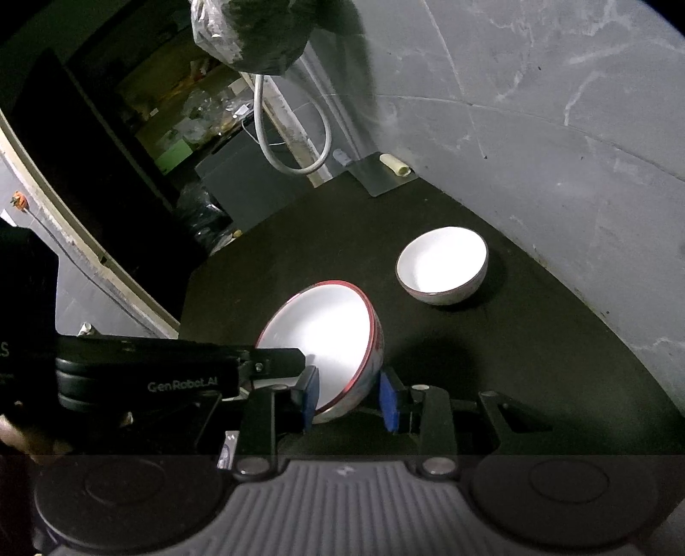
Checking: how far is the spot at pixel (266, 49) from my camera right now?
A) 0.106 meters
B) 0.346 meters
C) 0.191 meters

B

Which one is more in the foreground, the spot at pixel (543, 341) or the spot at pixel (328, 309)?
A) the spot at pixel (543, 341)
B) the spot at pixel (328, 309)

B

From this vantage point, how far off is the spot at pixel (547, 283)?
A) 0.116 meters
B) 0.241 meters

B

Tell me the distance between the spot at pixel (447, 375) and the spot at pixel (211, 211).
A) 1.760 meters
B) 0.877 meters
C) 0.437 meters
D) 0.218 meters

A

